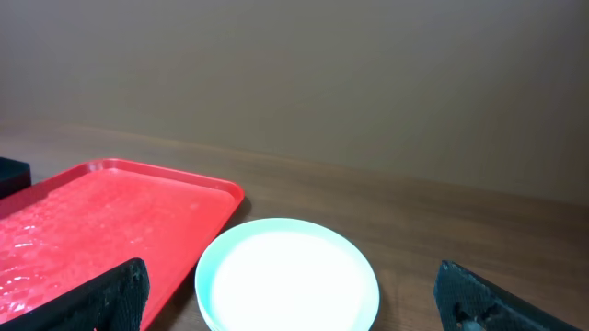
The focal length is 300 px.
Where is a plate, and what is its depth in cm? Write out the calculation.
Pixel: (285, 279)
Edges: (195, 274), (374, 274)
Size in pixels = 374 - 195 = 179 px
Physical size ≈ 18.8 cm
Distance from the camera = focal length · physical size / size in pixels = 300 · 18.8 / 179 = 31.5 cm
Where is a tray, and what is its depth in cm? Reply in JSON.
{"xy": [117, 211], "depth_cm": 41.8}
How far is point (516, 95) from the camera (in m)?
0.505
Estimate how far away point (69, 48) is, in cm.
64.1
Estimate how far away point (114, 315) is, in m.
0.079
